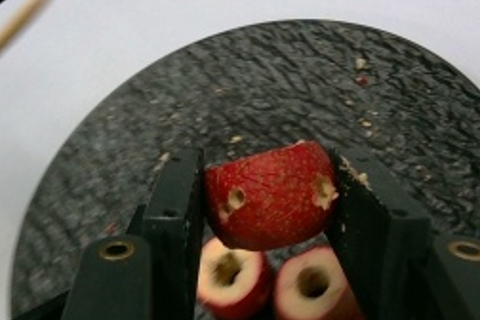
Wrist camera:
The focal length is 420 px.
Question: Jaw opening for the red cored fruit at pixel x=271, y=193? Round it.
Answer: 2 centimeters

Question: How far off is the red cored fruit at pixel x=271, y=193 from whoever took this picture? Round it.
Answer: 9 centimeters

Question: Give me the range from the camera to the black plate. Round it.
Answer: 21 centimeters

